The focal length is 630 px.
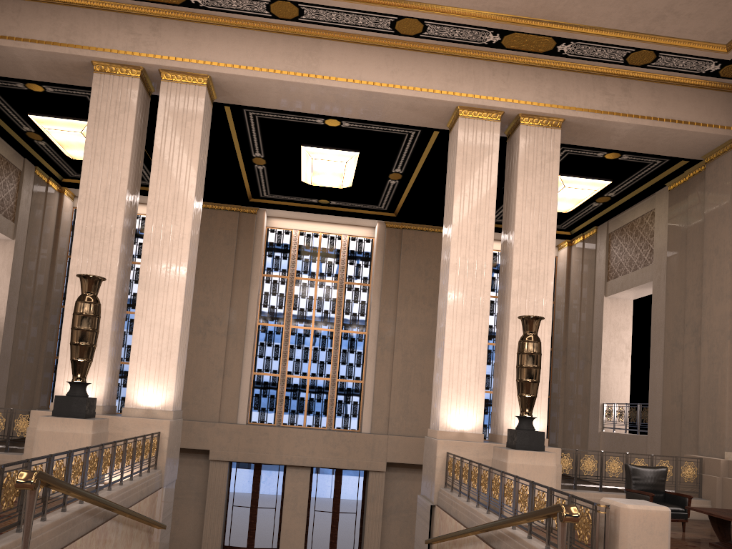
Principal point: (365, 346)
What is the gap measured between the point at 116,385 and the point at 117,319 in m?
1.08

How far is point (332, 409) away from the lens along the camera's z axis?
668 inches

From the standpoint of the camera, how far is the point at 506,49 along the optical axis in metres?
10.1

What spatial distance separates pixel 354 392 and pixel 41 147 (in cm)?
943

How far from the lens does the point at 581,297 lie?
1653cm

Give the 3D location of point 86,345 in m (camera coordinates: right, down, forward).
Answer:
(-3.57, -0.01, 8.03)

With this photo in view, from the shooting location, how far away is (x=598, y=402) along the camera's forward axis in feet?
49.6

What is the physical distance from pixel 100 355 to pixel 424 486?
5.39 metres

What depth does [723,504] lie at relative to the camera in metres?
9.87

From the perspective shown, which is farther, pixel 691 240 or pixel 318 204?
pixel 318 204

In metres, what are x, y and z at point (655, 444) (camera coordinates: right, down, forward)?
(5.77, 1.96, 12.54)

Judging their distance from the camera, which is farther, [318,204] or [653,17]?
[318,204]

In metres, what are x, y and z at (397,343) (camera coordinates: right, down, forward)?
(0.82, -0.09, 16.65)

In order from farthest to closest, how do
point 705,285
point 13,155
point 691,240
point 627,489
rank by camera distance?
point 13,155, point 691,240, point 705,285, point 627,489

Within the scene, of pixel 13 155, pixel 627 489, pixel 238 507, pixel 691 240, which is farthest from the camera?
pixel 238 507

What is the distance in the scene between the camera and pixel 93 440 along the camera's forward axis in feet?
25.6

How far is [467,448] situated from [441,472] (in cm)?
55

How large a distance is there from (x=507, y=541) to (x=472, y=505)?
5.12ft

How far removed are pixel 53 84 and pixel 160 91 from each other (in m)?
2.23

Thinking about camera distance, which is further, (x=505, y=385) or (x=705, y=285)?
(x=705, y=285)

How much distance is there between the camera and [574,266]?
17069mm

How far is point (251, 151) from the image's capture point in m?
13.2

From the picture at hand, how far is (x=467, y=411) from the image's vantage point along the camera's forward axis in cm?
988
